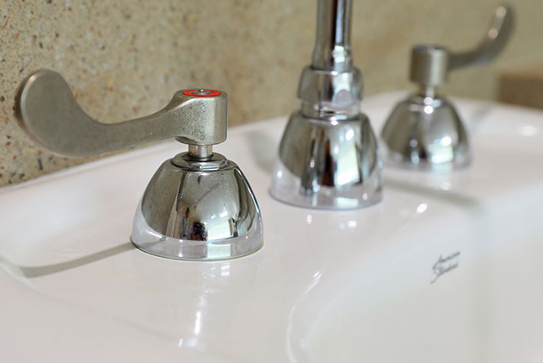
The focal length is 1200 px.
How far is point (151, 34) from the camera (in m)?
0.69
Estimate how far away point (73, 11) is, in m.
0.63
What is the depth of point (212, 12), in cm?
72.7
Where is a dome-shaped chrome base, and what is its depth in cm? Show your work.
Pixel: (199, 211)
Opposite edges: (137, 211), (259, 211)
Span in pixels = 259 − 137 = 122 px
Physical span ≈ 5.7 cm
Depth = focal length × physical span / span in pixels = 1200 × 5.7 / 122 = 56.1 cm
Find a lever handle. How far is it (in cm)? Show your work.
Pixel: (98, 137)
Opposite edges: (15, 115), (225, 123)
Span in pixels = √((225 − 15)² + (123 − 115)²) = 210 px
Physical span ≈ 8.6 cm
Depth = focal length × physical span / span in pixels = 1200 × 8.6 / 210 = 49.1 cm
